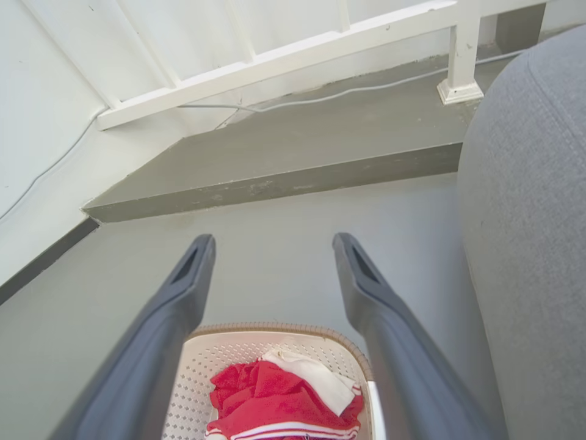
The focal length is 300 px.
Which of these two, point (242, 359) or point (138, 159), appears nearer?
point (242, 359)

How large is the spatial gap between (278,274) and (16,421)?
60.7 cm

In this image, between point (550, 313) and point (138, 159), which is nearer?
point (550, 313)

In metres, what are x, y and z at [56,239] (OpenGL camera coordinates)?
(-0.687, -0.058, -0.792)

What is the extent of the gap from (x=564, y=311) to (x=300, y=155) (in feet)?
1.719

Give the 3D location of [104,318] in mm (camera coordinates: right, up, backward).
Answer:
(-418, -220, -619)

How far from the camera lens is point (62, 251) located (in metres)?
0.815

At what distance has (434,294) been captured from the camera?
460 mm

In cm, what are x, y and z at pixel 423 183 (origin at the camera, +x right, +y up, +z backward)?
(24.9, 6.9, -59.2)

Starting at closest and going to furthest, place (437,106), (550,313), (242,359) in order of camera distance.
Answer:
(550,313) < (242,359) < (437,106)

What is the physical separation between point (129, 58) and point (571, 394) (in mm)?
920

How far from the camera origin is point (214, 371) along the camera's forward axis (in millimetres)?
432

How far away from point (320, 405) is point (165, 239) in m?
0.524

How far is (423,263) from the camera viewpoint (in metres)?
0.496

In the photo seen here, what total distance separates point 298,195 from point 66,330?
0.620 m

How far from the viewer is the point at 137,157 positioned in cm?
82.9

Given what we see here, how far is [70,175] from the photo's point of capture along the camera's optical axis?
0.733m

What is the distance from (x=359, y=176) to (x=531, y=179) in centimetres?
39.8

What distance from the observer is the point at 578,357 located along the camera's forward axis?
170mm

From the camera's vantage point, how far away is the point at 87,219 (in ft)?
2.694

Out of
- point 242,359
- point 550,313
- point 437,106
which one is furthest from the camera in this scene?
point 437,106

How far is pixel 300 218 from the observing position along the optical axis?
0.632m

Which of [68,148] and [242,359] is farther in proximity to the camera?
[68,148]
